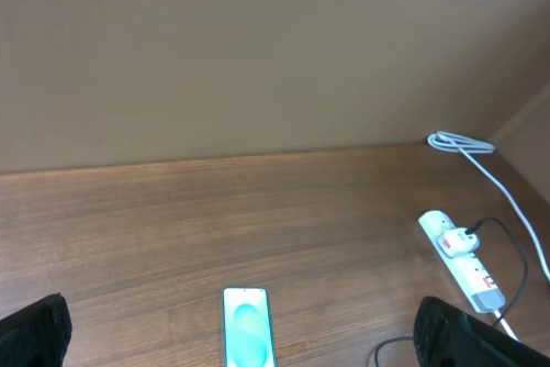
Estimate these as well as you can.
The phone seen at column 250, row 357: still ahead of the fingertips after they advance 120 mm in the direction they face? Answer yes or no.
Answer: Yes
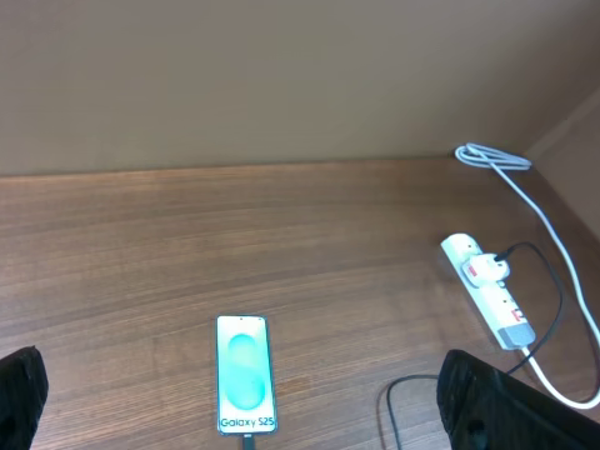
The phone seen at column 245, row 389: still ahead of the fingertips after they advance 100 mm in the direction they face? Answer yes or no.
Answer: Yes
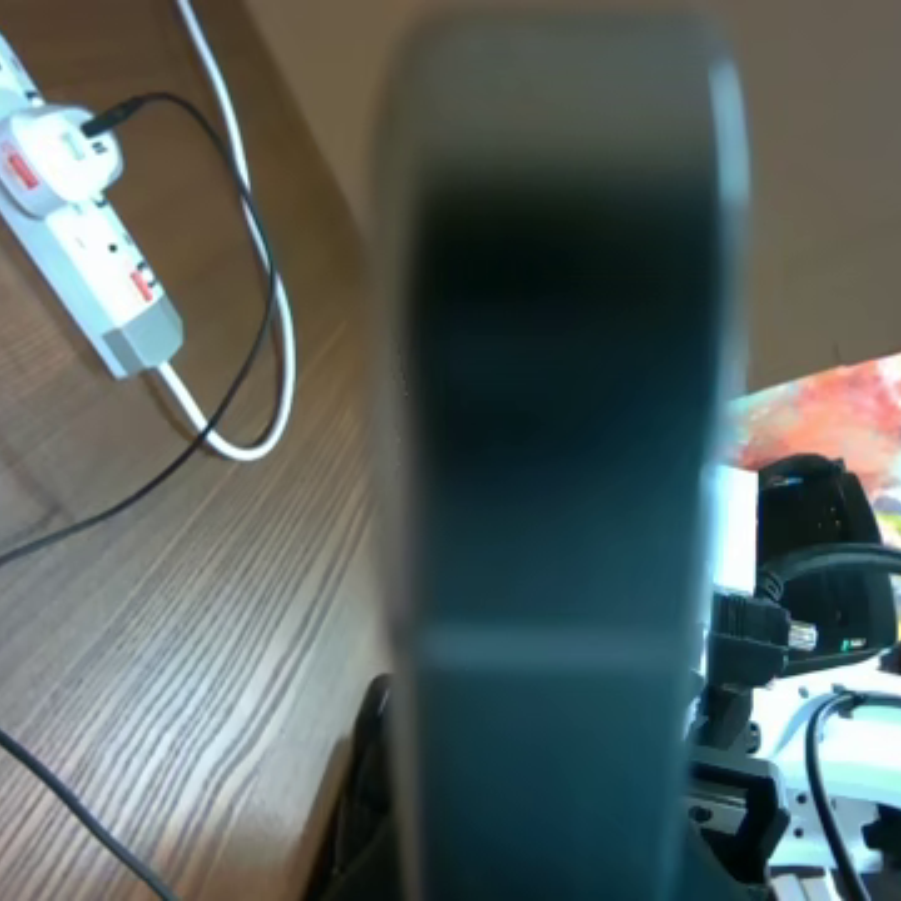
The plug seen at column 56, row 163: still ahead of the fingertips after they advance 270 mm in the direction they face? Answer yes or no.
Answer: Yes
